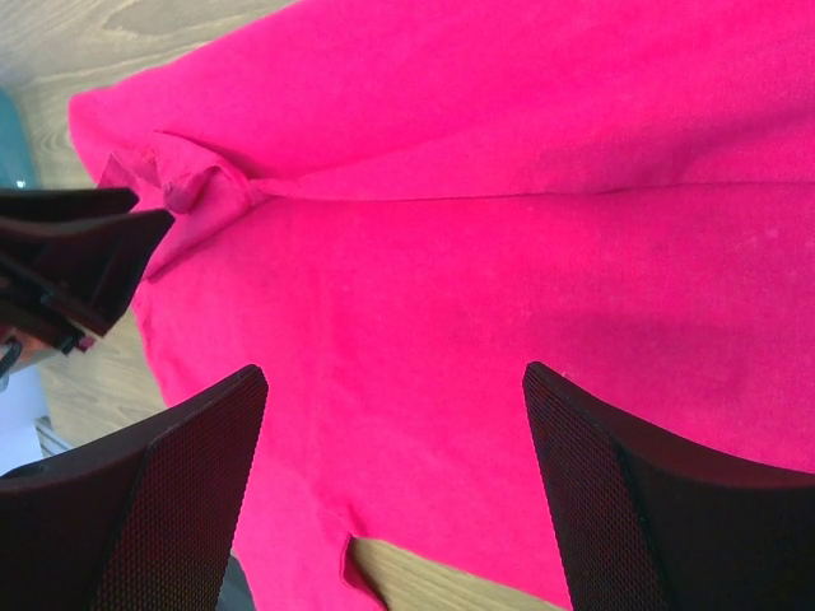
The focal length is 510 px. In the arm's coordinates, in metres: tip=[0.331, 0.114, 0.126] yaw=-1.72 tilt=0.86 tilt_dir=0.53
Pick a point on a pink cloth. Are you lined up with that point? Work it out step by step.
Pink cloth: at (428, 197)
Where the gripper would land, going straight down: (537, 302)
Offset right in the image ≈ -0.058 m
Offset up in the image ≈ 0.047 m
Image right, in the arm's axes = (cos(yaw), sin(yaw)) = (cos(-1.72), sin(-1.72)) = (-0.149, -0.989)
Image up, in the arm's axes = (-sin(yaw), cos(yaw)) = (0.989, -0.149)
Move = offset right × image right + offset up × image up = -0.058 × (-0.149, -0.989) + 0.047 × (0.989, -0.149) = (0.055, 0.050) m
Target = tip + move = (0.331, 0.114) + (0.055, 0.050) = (0.386, 0.164) m
Length of the move = √(0.055² + 0.050²) = 0.074 m
Lined up (within 0.02 m)? 0.074 ≥ 0.02, so no
